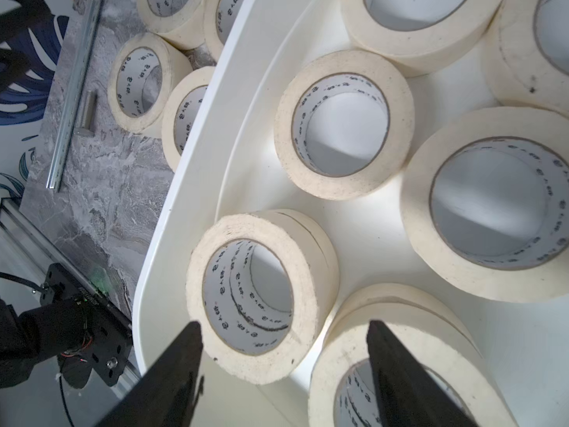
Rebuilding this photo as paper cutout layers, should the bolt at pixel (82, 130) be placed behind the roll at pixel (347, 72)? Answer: yes
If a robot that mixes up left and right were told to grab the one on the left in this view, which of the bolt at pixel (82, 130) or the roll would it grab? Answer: the roll
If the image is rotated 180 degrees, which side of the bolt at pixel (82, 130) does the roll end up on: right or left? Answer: left
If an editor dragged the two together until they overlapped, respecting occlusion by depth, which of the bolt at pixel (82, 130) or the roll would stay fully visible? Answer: the roll
